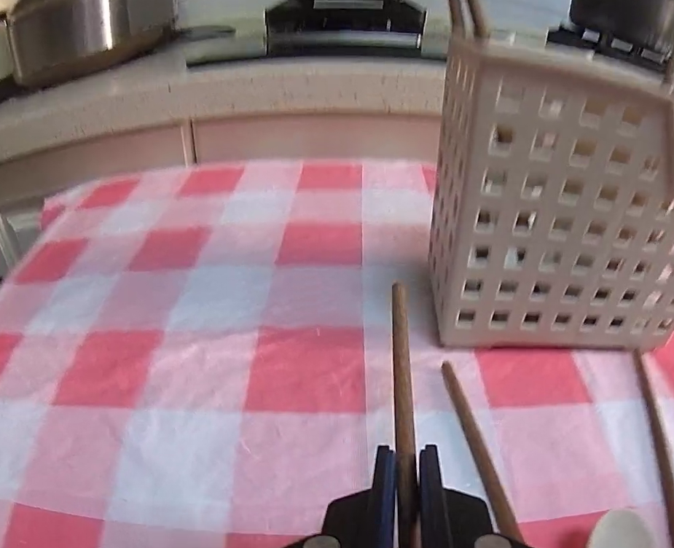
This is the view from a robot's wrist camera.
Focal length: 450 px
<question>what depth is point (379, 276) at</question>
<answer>Maybe 0.275 m.</answer>
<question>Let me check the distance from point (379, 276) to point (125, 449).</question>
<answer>My estimate is 0.174 m.</answer>
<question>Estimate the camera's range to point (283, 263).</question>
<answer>It's roughly 0.289 m from the lens.</answer>
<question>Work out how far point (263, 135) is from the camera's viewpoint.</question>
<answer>Looks like 0.422 m.</answer>
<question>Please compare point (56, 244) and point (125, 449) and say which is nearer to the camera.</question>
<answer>Point (125, 449), I think.</answer>
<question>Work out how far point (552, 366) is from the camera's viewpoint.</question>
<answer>0.208 m from the camera.</answer>
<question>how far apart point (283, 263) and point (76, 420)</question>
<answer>0.158 m or so.</answer>
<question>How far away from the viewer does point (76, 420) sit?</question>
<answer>About 0.189 m from the camera.</answer>
